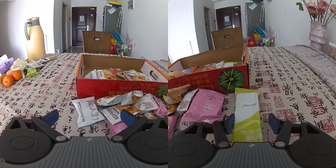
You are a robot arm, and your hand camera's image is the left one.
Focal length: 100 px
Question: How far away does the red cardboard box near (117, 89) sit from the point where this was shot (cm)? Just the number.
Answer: 24.8

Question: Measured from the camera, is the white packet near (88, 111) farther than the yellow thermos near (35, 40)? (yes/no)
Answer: no

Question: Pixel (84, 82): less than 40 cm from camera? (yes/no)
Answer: yes

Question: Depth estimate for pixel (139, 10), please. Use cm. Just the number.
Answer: 123.4

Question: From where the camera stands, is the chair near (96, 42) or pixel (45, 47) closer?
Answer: chair near (96, 42)

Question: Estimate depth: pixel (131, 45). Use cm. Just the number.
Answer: 187.2

